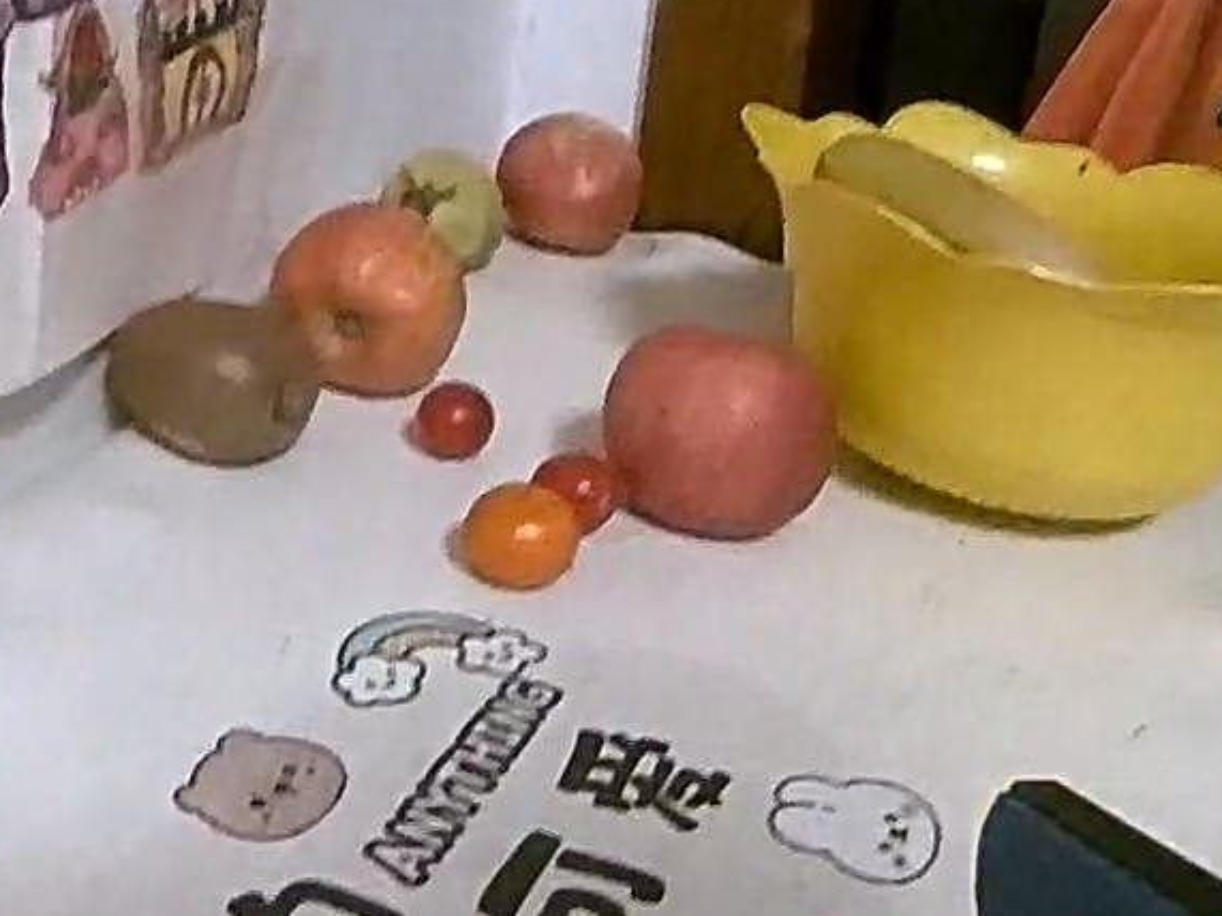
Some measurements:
[request] How far into the scene is the brown kiwi, counting from the camera?
[reply] 467 mm
[request] i wonder if the brown kiwi is wider than 110 mm
[reply] nope
[request] Next, the distance between the yellow scalloped bowl at (1041, 362) and the white tablecloth at (1208, 696).
[reply] 111 mm
[request] How far does the big red apple at (715, 431) sit from the small orange fruit at (518, 529)?
[reply] 70 mm
